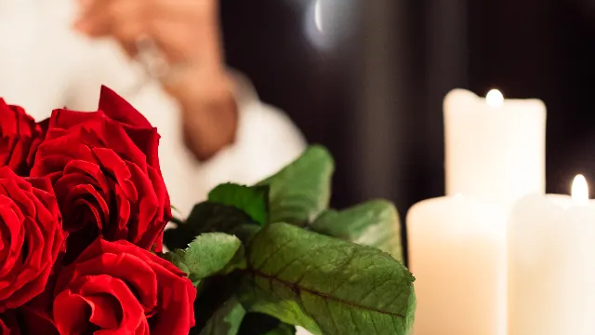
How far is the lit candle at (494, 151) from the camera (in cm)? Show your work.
Edge pixels: (494, 90), (495, 199)
True size ≈ 6.7 cm
Size in pixels = √((495 − 494)² + (199 − 90)²) = 109 px
Focal length ≈ 2530 px
Depth = focal length × true size ÷ size in pixels = 2530 × 6.7 ÷ 109 = 155.5 cm
